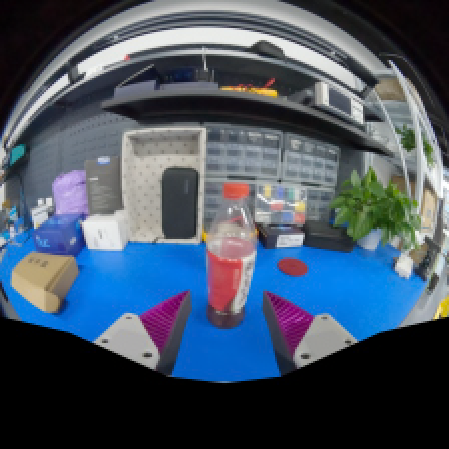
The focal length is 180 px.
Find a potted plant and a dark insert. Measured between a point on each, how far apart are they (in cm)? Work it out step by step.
Potted plant: pixel (373, 207), depth ≈ 39.6 cm
Dark insert: pixel (165, 185), depth ≈ 47.2 cm
Offset in the image plane ≈ 64.1 cm
Depth offset = 47.2 − 39.6 = 7.6 cm
Distance = √(offset in the image plane² + depth offset²) = √(64.1² + 7.6²) = 64.5 cm
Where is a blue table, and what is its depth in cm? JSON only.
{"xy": [121, 301], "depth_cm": 28.1}
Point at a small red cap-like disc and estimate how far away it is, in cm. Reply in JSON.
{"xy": [293, 265], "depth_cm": 45.1}
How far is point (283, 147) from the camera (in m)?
0.56
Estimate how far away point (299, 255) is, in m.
0.51
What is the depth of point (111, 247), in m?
0.46
